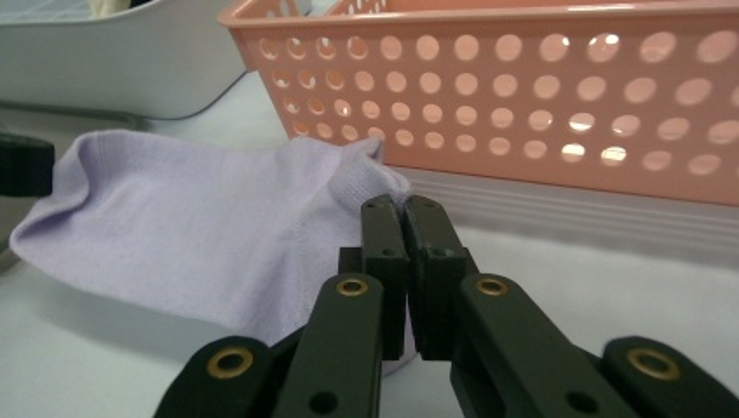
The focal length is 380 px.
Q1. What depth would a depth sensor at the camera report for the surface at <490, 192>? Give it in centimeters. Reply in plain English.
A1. The estimated depth of the surface at <490, 192> from the camera is 18.1 cm.

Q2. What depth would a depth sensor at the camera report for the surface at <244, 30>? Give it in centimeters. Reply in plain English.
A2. The estimated depth of the surface at <244, 30> from the camera is 16.8 cm.

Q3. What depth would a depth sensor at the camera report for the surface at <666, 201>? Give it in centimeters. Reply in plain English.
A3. The estimated depth of the surface at <666, 201> from the camera is 15.9 cm.

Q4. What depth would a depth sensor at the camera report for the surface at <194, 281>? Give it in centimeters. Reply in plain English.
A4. The estimated depth of the surface at <194, 281> from the camera is 13.6 cm.

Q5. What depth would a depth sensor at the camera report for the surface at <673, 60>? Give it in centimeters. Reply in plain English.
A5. The estimated depth of the surface at <673, 60> from the camera is 12.0 cm.

